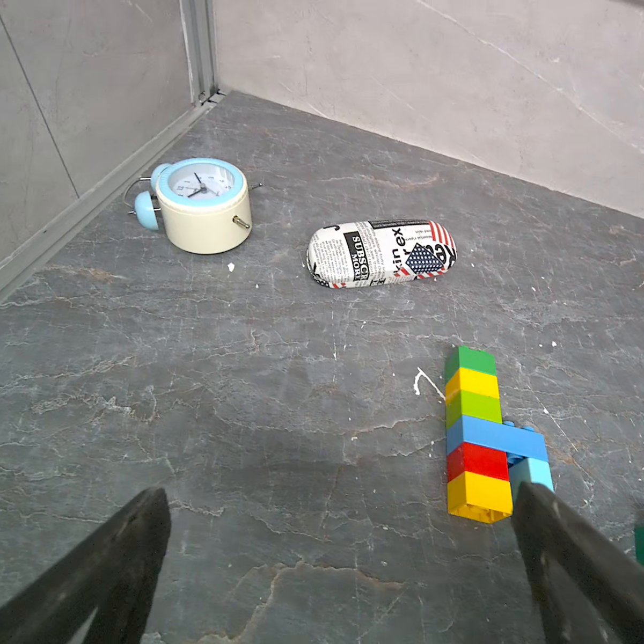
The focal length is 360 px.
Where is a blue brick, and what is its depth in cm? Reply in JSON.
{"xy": [520, 444], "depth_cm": 26.0}
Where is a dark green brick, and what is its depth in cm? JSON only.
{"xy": [466, 358], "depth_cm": 29.6}
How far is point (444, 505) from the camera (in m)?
0.257
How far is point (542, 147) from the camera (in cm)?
53.8
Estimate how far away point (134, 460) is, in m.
0.240
